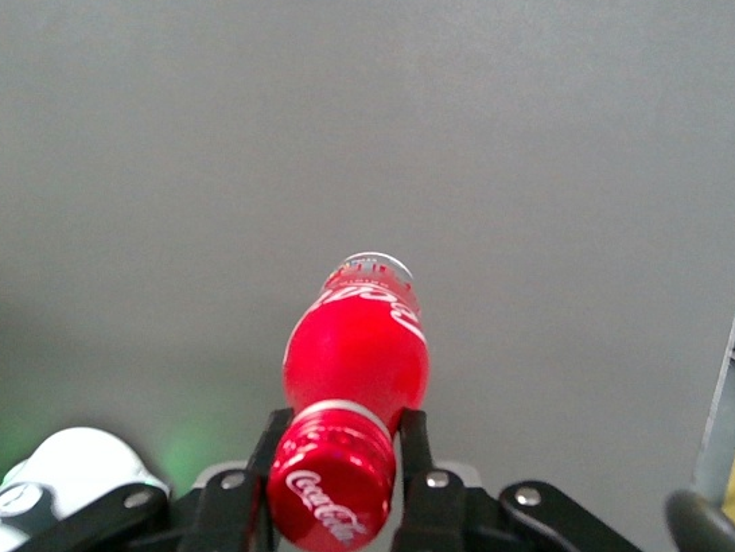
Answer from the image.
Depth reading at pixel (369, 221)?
The depth is 52.8 cm.

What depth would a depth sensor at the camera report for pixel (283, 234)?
Estimated at 53.6 cm.

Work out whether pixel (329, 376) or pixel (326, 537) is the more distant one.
Pixel (329, 376), it's more distant.

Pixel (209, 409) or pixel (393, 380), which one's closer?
Pixel (393, 380) is closer to the camera.

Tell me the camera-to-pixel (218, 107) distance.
I'd say 51.3 cm.

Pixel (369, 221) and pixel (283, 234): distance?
I get 9.0 cm.

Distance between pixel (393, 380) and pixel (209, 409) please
That's roughly 49.2 cm.

